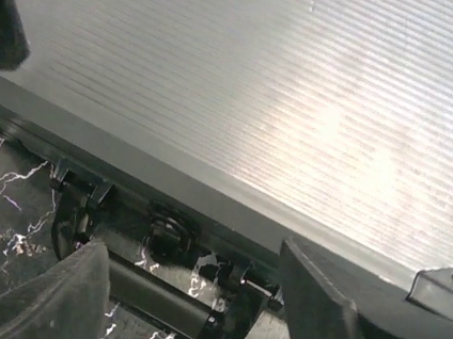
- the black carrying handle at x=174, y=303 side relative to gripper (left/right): left
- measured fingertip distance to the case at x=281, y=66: 13.5 centimetres
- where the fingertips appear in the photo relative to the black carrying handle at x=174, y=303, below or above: above
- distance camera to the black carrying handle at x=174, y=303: 28.3 centimetres
